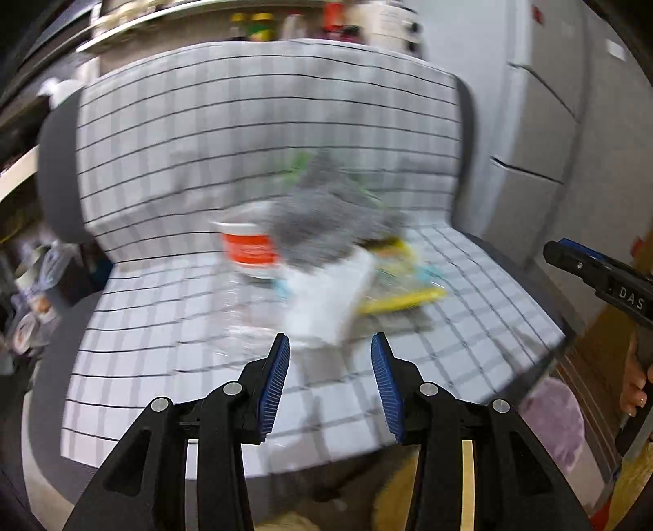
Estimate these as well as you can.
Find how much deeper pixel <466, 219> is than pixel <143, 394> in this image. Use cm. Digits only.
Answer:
41.7
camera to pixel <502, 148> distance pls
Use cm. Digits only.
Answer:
42.4
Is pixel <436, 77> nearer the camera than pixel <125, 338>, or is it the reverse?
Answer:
pixel <125, 338>
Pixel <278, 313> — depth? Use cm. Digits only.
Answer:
27.2
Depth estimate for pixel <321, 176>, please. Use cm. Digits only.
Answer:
30.0
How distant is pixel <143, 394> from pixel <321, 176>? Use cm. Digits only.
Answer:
32.7
